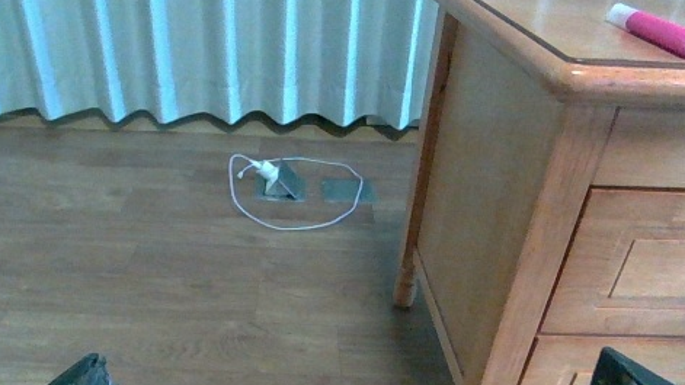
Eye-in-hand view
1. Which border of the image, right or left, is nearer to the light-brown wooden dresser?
Right
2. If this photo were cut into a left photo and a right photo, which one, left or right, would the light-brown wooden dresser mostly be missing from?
Left
